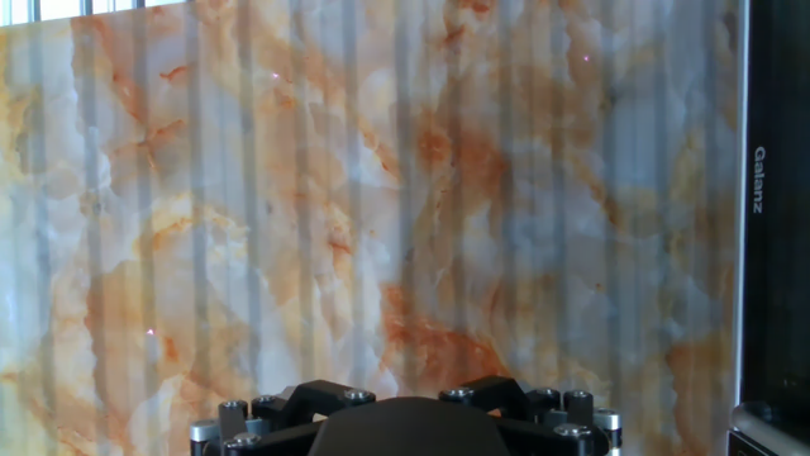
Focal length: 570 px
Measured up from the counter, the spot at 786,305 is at 6.9 cm.
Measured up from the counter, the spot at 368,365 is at 0.0 cm.
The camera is 45.3 cm above the counter.
